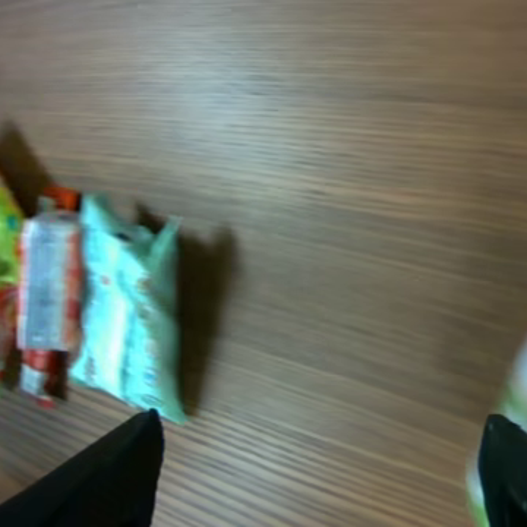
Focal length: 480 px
fingers to the red-edged packet at pixel (50, 240) how far
Measure in centimetres. Answer: Approx. 22.1 cm
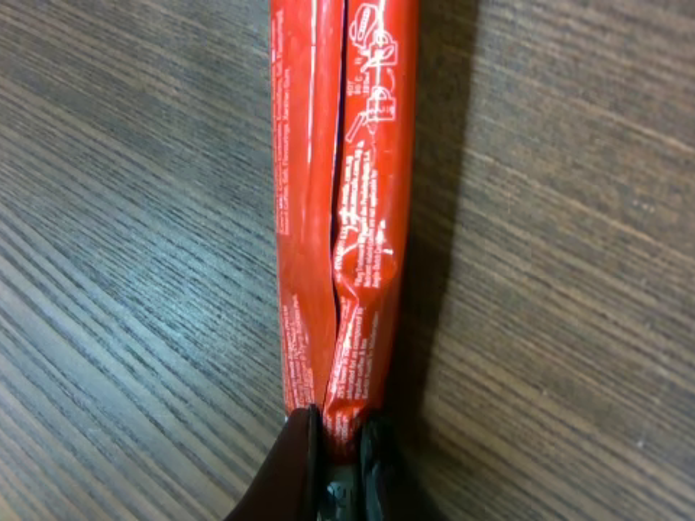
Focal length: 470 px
fingers to the red-edged packet at pixel (343, 42) how far
Measure in centimetres. Answer: Approx. 7.3 cm
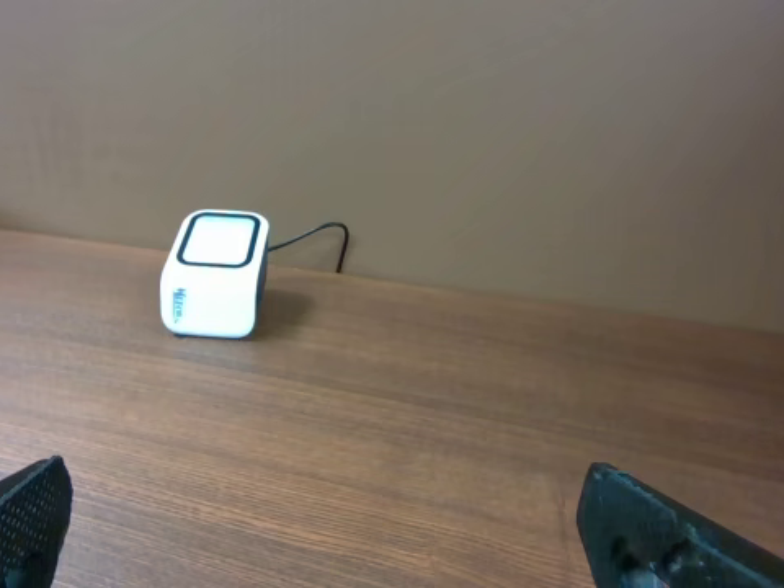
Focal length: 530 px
fingers to the white scanner how far
Measure in centimetres. Answer: Approx. 40.3 cm
